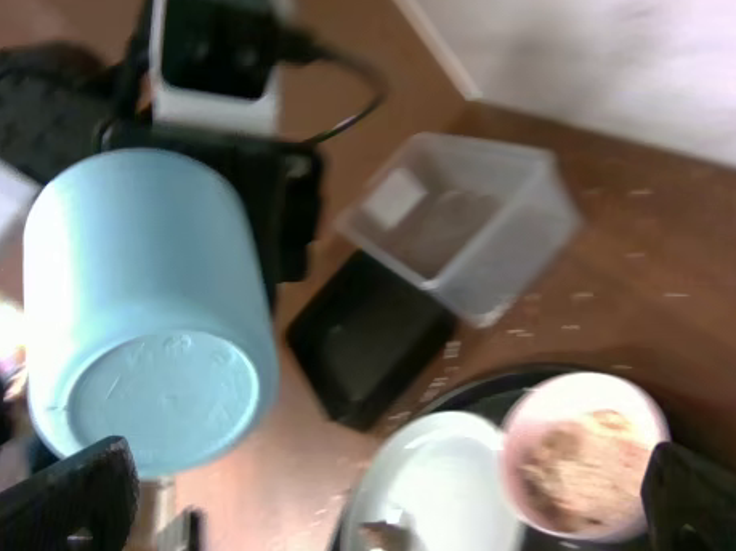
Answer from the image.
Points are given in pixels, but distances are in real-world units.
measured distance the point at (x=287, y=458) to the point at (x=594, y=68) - 58.8cm
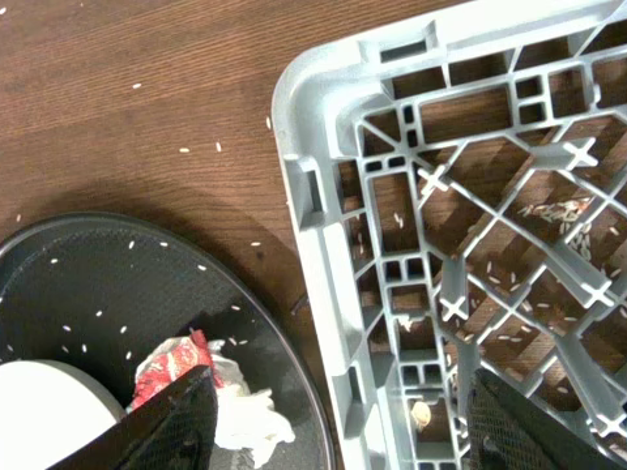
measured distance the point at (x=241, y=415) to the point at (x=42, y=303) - 20.5cm
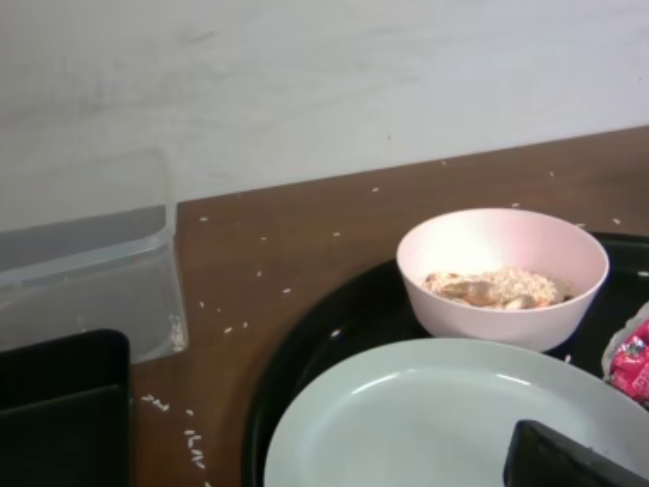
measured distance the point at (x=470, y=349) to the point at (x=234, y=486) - 15.2cm
